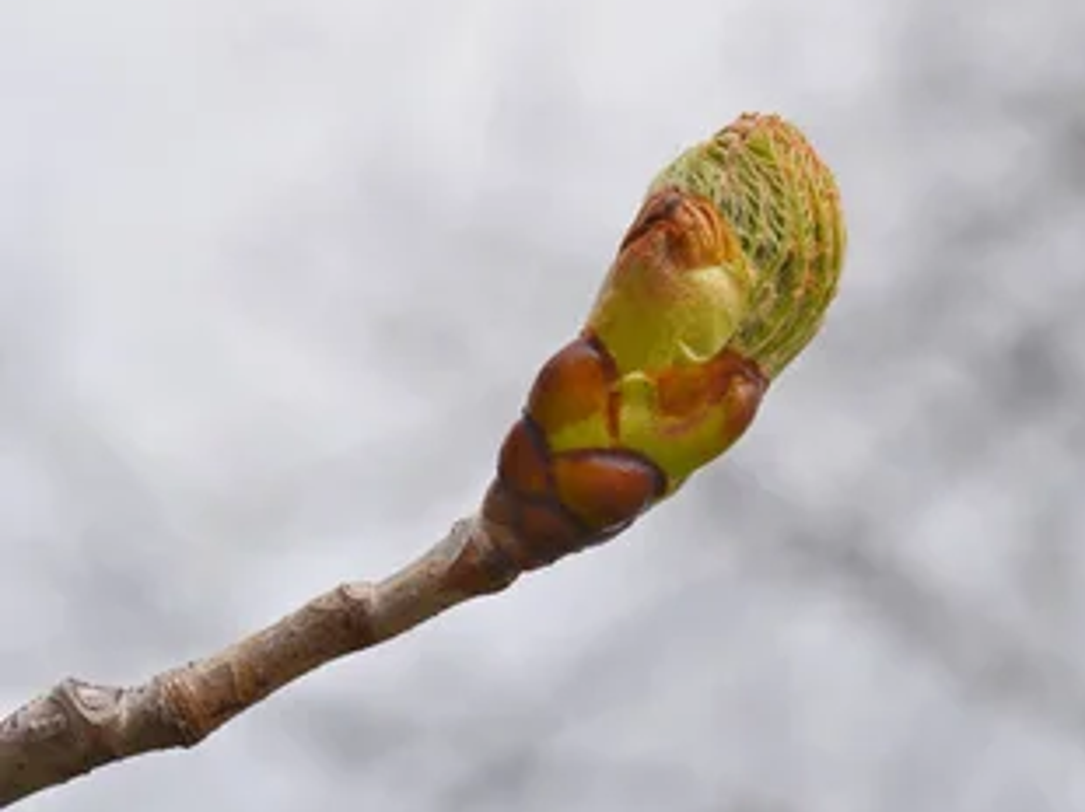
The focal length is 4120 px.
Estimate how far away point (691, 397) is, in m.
0.279
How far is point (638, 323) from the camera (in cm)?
27.9
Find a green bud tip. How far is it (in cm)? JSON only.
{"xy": [771, 229], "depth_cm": 28.5}
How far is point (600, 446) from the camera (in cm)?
27.8
